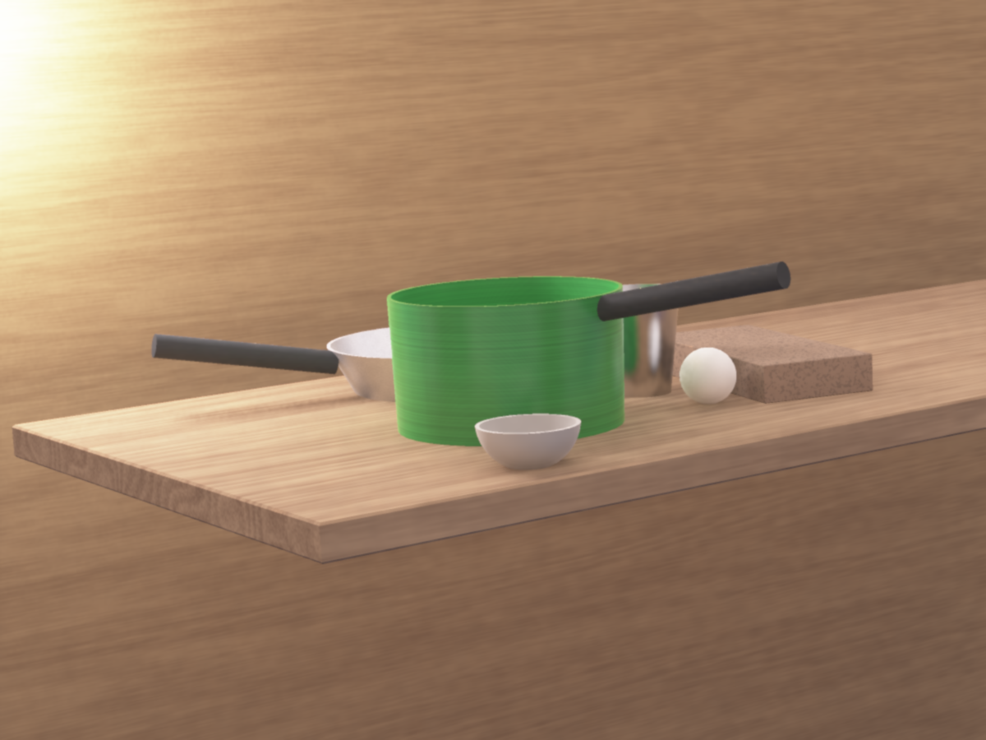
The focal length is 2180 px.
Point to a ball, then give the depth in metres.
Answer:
(707, 376), 1.884 metres

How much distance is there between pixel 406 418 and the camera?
1.817 meters

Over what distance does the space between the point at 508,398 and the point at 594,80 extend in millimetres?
890

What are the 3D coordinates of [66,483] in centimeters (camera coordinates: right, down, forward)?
(-43.8, 11.6, 223.7)

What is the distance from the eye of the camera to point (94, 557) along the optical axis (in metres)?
2.263

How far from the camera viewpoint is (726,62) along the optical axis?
8.773ft

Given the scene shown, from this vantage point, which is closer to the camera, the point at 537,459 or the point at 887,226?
the point at 537,459

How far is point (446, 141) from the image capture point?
2456 mm

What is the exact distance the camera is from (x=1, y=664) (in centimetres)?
221.6

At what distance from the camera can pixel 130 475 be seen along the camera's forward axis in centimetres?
177.7

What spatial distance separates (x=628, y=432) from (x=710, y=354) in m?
0.139

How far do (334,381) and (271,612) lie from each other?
0.369 m

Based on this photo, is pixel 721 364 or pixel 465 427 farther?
pixel 721 364

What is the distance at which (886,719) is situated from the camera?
2948 millimetres

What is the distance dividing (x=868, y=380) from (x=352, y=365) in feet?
1.541

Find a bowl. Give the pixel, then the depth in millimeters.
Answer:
(528,439), 1640 millimeters

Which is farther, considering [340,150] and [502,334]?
[340,150]

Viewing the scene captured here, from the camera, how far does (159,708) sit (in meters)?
2.324

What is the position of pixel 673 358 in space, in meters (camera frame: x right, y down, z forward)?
(0.164, -0.010, 1.973)
